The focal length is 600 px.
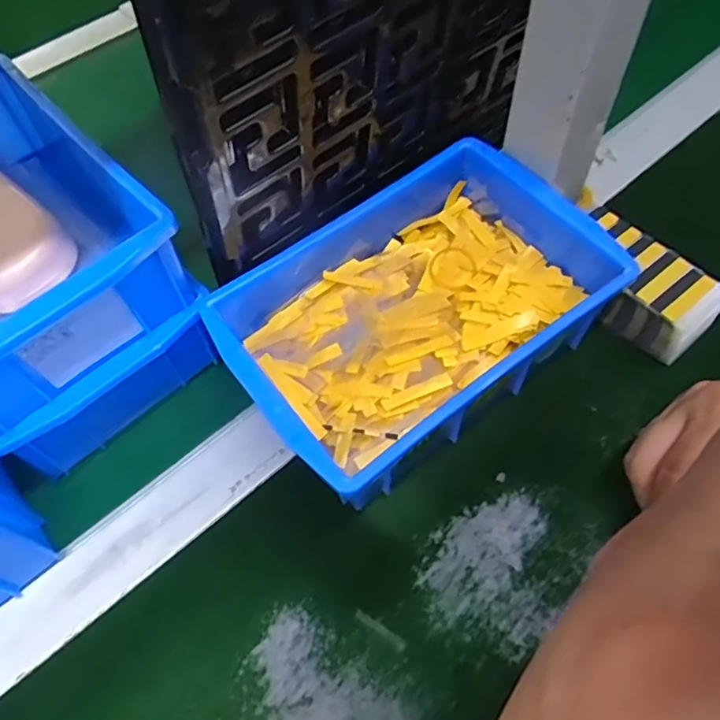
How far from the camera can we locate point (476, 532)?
30.9 cm

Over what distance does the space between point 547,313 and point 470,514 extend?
11.7 cm

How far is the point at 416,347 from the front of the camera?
0.328 metres

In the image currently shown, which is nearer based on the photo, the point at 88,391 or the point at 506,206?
the point at 88,391

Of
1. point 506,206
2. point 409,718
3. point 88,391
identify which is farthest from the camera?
point 506,206

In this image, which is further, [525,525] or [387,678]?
[525,525]

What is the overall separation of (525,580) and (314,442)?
0.414ft

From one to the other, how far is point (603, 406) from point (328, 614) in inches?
7.46

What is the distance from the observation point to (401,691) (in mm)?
274

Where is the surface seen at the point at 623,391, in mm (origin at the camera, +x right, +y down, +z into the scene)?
(152, 18, 347)

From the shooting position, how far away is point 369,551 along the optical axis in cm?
30.8

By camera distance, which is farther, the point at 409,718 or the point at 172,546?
the point at 172,546

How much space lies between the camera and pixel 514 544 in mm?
305

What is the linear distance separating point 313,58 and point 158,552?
24.9 centimetres

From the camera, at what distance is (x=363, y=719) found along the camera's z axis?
271 mm

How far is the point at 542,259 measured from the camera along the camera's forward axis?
1.159 feet

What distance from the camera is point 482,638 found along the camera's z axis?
0.930ft

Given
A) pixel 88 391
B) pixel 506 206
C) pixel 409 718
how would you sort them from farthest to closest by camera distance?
pixel 506 206, pixel 88 391, pixel 409 718

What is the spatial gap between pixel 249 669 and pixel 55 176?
30.8 cm

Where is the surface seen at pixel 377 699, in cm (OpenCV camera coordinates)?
(0.8, 15.5, 27.4)

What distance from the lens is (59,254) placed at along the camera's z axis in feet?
1.049

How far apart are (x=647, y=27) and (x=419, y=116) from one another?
21.5cm

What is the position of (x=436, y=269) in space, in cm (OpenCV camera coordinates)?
(4.6, -5.4, 35.6)
